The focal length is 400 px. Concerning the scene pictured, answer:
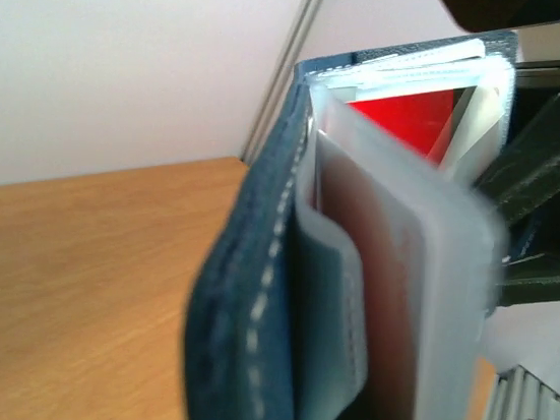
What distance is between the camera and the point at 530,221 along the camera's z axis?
0.431ft

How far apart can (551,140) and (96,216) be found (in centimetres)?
60.7

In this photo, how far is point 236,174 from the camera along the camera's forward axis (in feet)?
2.935

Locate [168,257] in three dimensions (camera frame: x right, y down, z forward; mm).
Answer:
(-165, 71, 591)

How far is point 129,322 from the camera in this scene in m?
0.475

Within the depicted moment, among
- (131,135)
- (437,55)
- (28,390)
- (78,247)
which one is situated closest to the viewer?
(437,55)

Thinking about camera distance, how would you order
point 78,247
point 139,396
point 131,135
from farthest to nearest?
point 131,135 → point 78,247 → point 139,396

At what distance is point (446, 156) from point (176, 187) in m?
0.680

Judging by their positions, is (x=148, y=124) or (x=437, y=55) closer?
(x=437, y=55)

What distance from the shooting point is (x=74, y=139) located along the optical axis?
0.622m

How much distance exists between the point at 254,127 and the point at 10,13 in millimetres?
551

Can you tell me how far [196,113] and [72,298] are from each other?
440 millimetres

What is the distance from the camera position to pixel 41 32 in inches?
19.57

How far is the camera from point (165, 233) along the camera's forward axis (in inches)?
24.91

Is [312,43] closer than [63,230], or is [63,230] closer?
[63,230]

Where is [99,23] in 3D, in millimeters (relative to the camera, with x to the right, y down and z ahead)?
(-246, -253, 543)

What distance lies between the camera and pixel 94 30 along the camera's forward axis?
0.543m

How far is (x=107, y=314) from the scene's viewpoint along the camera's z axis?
47.2 centimetres

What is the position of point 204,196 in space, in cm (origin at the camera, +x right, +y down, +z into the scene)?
(-14.4, -2.5, 76.7)

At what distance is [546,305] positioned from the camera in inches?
26.83

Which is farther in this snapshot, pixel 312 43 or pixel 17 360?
pixel 312 43

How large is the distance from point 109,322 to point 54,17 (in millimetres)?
382

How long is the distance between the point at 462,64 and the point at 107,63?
0.596 metres
